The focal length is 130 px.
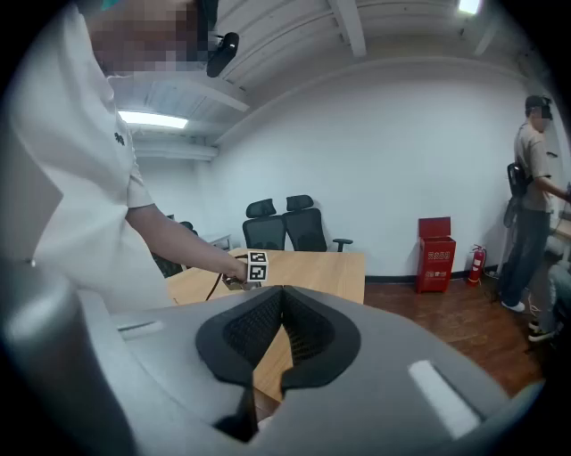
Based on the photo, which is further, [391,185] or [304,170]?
[304,170]

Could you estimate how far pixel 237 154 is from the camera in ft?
5.312

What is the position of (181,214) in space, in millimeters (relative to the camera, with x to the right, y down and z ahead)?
(-1578, -176, 1738)

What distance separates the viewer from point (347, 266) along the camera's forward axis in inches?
23.26

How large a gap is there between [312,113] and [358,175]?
2.593 ft

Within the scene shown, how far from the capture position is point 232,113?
1.436 m

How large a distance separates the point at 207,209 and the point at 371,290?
2.373 meters

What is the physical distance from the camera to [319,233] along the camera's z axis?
1.336m

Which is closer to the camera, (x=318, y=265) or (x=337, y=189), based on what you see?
(x=318, y=265)

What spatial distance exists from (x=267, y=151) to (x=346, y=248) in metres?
1.373

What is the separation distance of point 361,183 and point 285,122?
3.360 ft

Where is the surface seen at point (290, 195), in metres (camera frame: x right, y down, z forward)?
(0.045, -0.329, 1.440)

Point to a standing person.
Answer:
(532, 206)

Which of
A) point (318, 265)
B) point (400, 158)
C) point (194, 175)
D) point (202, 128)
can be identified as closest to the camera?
point (318, 265)

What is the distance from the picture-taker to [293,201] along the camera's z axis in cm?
126.2

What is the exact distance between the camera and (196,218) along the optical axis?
6.276 ft

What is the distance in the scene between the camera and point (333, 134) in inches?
43.83

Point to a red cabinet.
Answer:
(434, 253)

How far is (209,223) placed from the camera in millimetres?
2026
